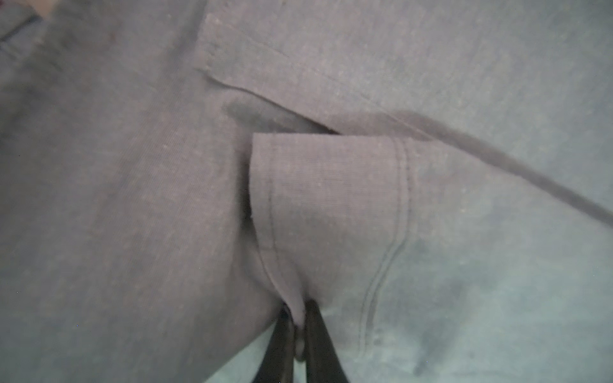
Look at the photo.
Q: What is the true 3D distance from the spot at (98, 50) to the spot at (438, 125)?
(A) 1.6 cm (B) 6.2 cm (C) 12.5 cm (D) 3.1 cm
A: C
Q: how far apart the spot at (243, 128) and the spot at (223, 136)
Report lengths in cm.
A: 0.8 cm
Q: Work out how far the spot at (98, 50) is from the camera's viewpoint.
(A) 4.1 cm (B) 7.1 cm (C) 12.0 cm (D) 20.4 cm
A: B
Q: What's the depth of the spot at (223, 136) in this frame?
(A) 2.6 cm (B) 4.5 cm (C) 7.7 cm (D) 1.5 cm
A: C
